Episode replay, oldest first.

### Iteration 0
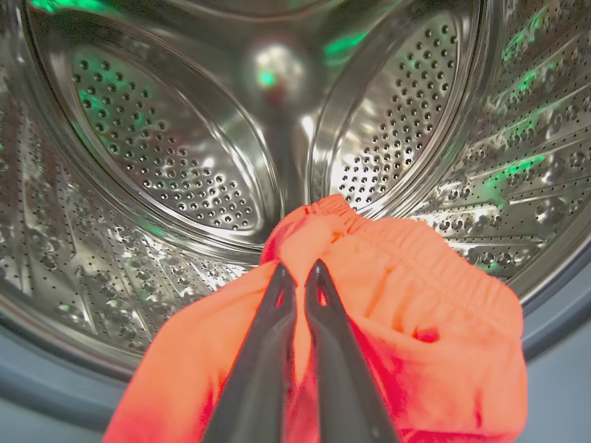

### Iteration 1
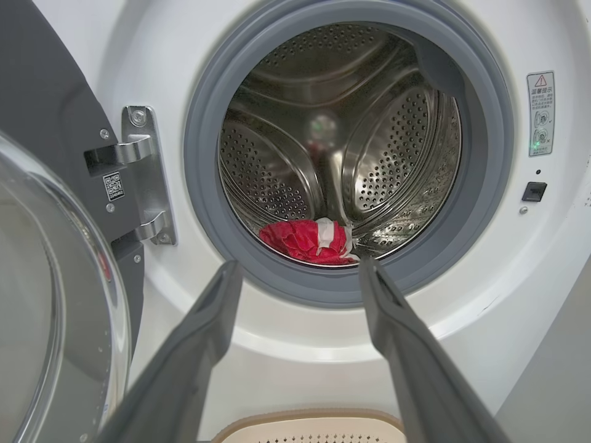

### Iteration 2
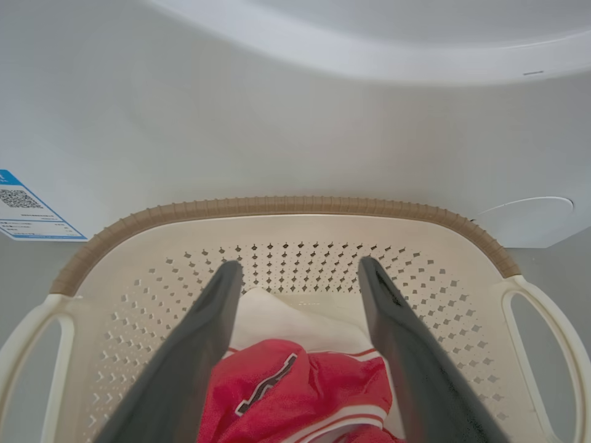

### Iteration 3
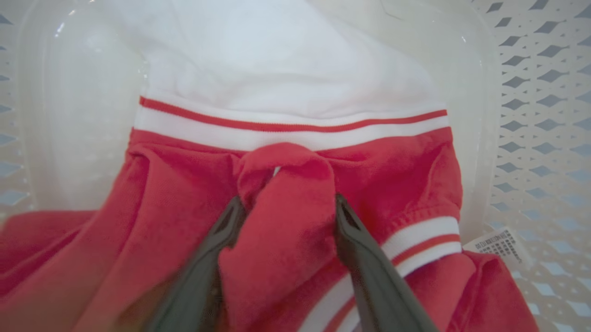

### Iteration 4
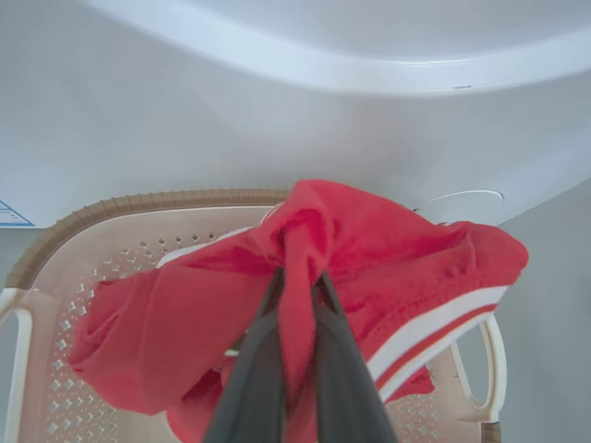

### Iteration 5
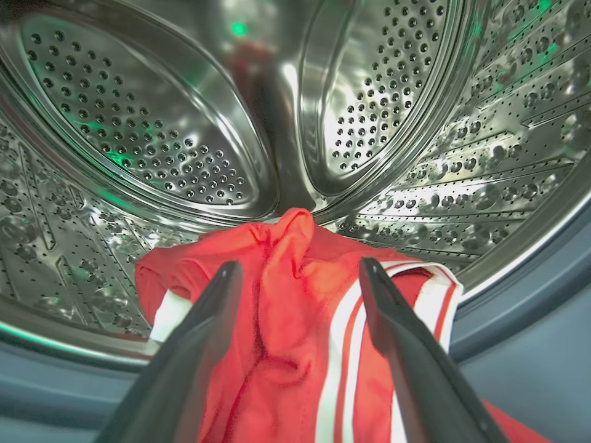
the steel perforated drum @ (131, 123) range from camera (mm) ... 371
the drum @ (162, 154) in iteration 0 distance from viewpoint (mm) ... 407
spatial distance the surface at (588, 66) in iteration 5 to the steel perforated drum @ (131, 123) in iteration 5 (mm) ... 461
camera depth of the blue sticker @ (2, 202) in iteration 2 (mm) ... 205
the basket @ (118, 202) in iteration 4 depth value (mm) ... 193
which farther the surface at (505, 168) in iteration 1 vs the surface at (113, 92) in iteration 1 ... surface at (505, 168) in iteration 1
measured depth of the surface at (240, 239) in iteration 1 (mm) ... 340
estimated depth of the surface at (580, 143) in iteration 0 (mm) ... 246
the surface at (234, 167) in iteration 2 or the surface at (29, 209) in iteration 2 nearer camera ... surface at (234, 167) in iteration 2
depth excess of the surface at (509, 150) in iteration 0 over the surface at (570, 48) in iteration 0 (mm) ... 71
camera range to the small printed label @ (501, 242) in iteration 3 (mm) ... 136
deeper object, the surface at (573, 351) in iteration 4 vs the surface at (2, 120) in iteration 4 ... surface at (573, 351) in iteration 4
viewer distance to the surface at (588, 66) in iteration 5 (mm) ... 214
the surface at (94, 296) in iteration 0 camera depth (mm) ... 294
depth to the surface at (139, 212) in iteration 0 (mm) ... 432
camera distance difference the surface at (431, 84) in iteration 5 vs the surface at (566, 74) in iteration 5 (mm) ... 141
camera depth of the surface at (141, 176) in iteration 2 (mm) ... 186
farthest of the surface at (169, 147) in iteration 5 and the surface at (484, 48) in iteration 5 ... surface at (169, 147) in iteration 5
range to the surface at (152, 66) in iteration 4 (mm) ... 128
